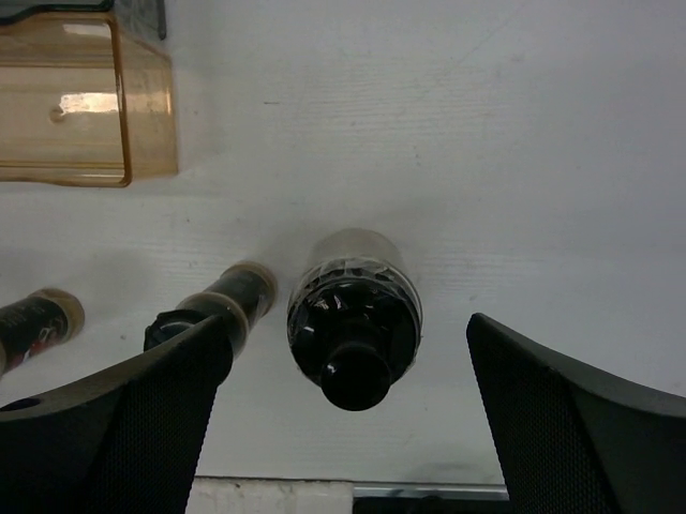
- depth reading for the point at (x=293, y=434): 12.2 inches
- lens-to-point at (x=227, y=91) distance: 10.2 inches
- the point at (x=177, y=51) camera distance: 10.0 inches
- nearer item, the point at (x=61, y=292) vs the point at (x=446, y=42): the point at (x=446, y=42)
